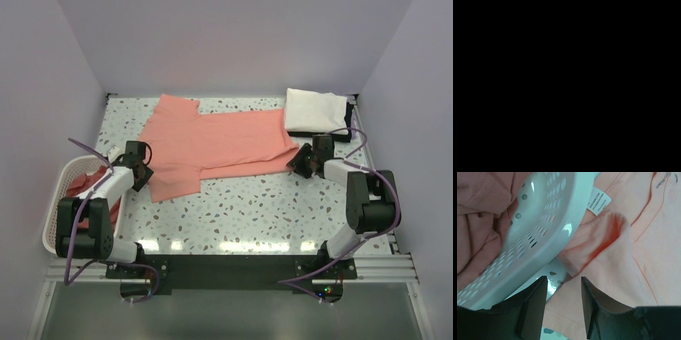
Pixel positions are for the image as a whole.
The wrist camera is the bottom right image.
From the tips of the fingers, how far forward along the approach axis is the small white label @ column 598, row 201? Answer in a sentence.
The gripper's remaining advance to be level with the small white label @ column 598, row 201 is 3.0 in.
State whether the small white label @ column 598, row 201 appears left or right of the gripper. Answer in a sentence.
To reach the small white label @ column 598, row 201, the hand has to go right.
